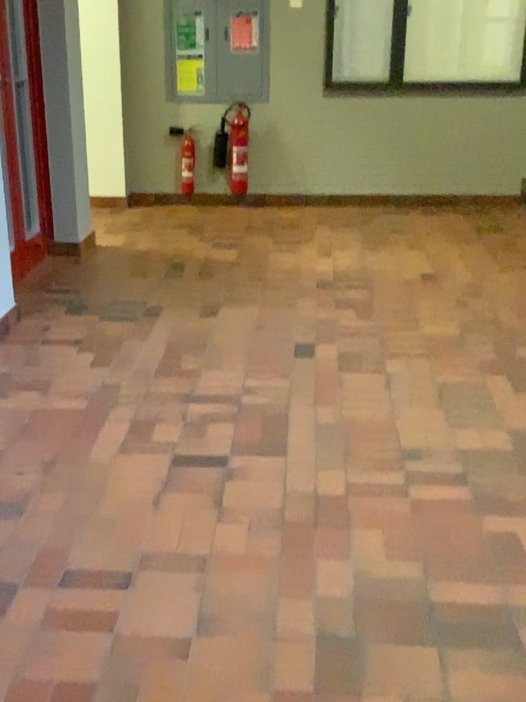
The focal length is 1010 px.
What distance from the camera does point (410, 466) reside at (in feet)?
11.5

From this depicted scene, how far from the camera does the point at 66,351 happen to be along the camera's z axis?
15.3 ft

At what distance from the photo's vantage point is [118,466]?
3476 millimetres

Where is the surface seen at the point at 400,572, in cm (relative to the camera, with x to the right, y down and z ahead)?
(39, 62, 282)

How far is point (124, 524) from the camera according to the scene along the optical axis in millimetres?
3081

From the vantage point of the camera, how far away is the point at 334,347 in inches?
188

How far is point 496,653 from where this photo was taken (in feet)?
8.04

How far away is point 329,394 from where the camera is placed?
4172mm

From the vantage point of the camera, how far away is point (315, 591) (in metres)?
2.72

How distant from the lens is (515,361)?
15.1ft
